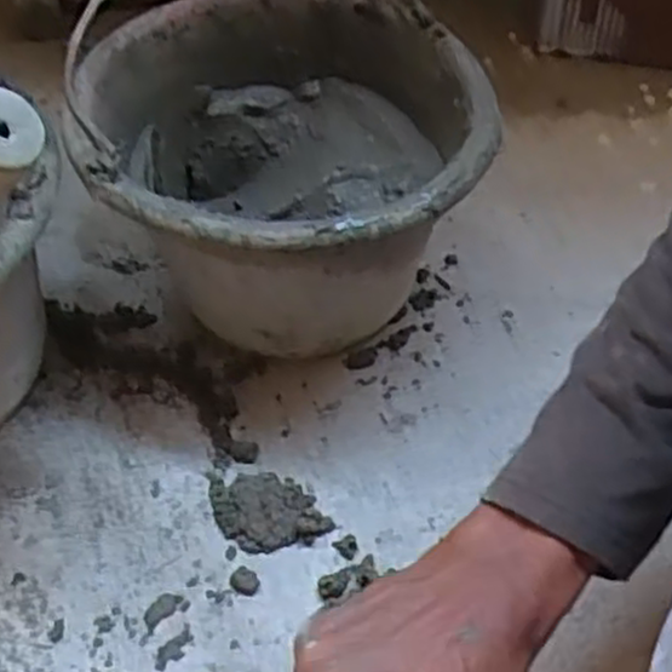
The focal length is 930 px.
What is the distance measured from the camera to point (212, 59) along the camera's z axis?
65.8cm

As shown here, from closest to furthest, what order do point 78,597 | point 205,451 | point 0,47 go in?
point 78,597 < point 205,451 < point 0,47

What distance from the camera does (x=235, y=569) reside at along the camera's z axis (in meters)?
0.536

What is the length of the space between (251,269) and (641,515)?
0.891 feet

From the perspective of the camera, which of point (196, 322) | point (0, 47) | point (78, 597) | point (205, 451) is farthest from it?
point (0, 47)

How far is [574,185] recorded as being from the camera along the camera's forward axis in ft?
2.405

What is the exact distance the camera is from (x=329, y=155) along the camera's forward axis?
2.088ft

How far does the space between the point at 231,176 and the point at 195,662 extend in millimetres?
342

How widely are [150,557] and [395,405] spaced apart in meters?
0.180

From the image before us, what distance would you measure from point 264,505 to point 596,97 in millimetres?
495

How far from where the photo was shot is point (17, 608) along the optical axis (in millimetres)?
528

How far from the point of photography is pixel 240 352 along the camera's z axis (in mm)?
631

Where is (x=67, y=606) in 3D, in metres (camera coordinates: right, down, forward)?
(-0.151, 0.152, 0.527)

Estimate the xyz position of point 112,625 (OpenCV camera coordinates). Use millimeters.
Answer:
(-124, 161, 519)

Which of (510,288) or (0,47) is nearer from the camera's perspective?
(510,288)

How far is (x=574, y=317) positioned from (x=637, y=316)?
0.250 m

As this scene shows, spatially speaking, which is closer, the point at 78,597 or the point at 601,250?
the point at 78,597

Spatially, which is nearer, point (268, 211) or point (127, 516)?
point (127, 516)

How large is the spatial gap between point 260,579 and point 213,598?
0.028 meters

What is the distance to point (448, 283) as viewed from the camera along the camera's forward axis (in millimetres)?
674

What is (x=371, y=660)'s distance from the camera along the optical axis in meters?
0.338

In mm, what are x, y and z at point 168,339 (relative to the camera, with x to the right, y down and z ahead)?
(-114, 3, 650)

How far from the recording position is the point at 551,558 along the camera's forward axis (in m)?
0.362
